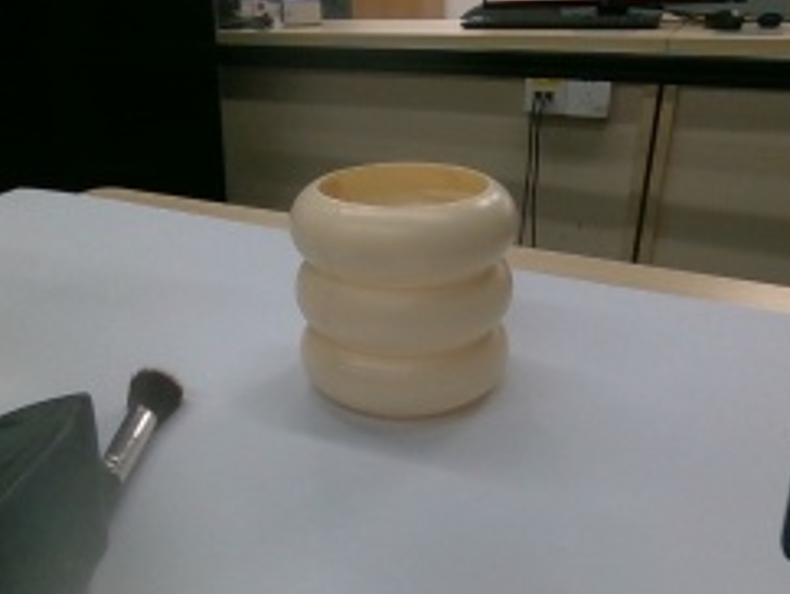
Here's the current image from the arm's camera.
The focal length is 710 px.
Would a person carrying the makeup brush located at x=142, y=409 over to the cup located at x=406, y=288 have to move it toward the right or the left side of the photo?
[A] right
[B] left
A
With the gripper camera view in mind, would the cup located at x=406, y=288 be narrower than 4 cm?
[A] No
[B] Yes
A
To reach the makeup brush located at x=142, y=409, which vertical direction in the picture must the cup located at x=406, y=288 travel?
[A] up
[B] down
B
